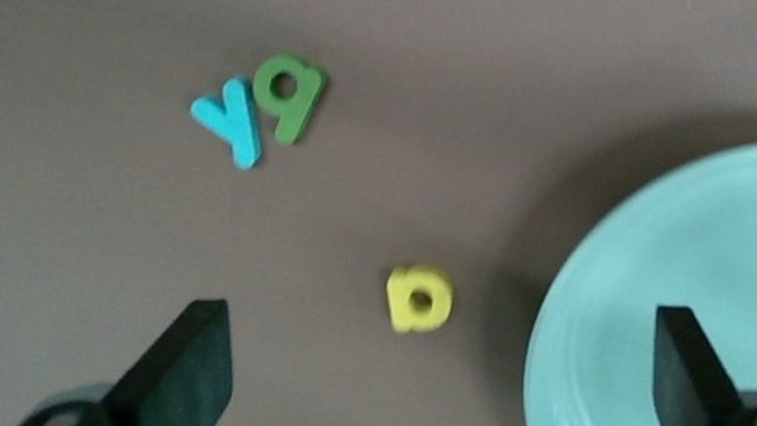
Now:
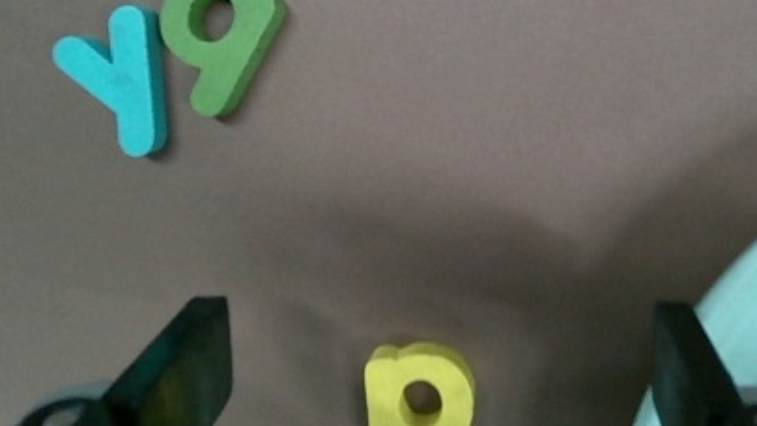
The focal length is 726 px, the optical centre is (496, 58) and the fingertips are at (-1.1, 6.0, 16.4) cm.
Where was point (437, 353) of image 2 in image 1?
[429, 271]
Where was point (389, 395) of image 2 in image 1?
[402, 297]
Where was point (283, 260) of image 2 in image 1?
[334, 221]
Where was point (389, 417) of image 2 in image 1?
[402, 309]
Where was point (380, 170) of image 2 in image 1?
[389, 170]
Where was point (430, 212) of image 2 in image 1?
[421, 191]
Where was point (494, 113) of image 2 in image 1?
[458, 134]
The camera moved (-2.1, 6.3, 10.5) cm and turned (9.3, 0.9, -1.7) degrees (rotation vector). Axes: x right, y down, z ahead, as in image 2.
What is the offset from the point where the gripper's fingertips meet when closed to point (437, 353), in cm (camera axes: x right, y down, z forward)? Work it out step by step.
Same point in image 1: (429, 271)
Lens distortion: small
Without the rotation = (429, 271) rotated by (-9.3, -0.9, 1.7) degrees = (404, 405)
Parallax in y = 405 − 353 = 52 px
Pixels from centre = 405 − 58 = 347 px
Depth = (focal length × move down − pixels from centre × move ahead) / parallax = (726 × 6.3 − 347 × 10.5) / 52 = (4573.8 − 3643.5) / 52 = 930.3 / 52 = 17.9 cm
Right of the camera = (x − centre x) × depth / focal length = (437 − 496) × 17.9 / 726 = -1.5 cm
Down from the camera = (y − centre y) × depth / focal length = (353 − 58) × 17.9 / 726 = 7.3 cm
Offset = (right, down, depth) − fingertips = (-1.5, 7.3, 17.9) − (-1.1, 6.0, 16.4) = (-0.4, 1.3, 1.5) cm
Between the fingers? maybe
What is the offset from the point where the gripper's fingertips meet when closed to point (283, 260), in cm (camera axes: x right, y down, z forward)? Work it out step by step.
Same point in image 1: (334, 221)
Lens distortion: small
Without the rotation = (334, 221) rotated by (-9.3, -0.9, 1.7) degrees = (306, 346)
Parallax in y = 346 − 260 = 86 px
Pixels from centre = 346 − 58 = 288 px
Depth = (focal length × move down − pixels from centre × move ahead) / parallax = (726 × 6.3 − 288 × 10.5) / 86 = (4573.8 − 3024) / 86 = 1549.8 / 86 = 18.0 cm
Right of the camera = (x − centre x) × depth / focal length = (283 − 496) × 18.0 / 726 = -5.3 cm
Down from the camera = (y − centre y) × depth / focal length = (260 − 58) × 18.0 / 726 = 5.0 cm
Offset = (right, down, depth) − fingertips = (-5.3, 5.0, 18.0) − (-1.1, 6.0, 16.4) = (-4.2, -1.0, 1.6) cm
Between the fingers? no
